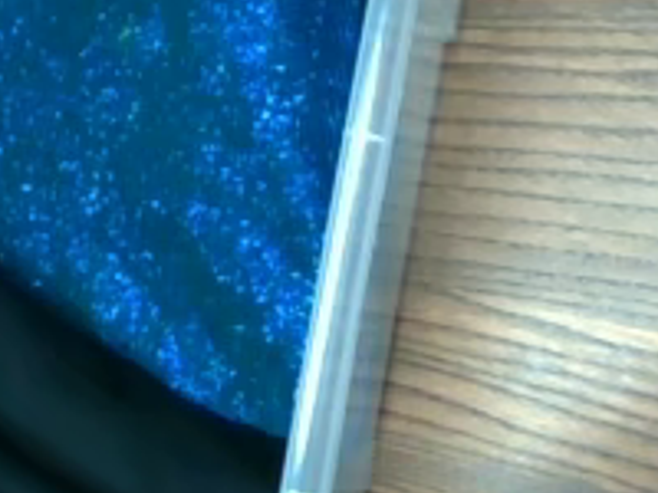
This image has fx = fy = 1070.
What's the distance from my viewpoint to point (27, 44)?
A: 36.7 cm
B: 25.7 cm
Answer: A
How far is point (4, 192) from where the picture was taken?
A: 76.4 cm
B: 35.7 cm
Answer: B
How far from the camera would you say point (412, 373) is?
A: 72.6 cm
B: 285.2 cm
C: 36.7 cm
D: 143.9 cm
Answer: C
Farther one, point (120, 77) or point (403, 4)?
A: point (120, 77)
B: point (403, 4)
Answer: A
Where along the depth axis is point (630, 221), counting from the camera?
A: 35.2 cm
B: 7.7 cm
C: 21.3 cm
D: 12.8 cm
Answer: A
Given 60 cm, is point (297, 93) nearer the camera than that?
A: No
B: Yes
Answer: B
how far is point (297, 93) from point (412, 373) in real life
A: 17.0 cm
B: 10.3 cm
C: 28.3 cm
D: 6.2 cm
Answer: B
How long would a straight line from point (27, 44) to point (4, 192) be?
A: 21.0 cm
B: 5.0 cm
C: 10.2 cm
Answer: B
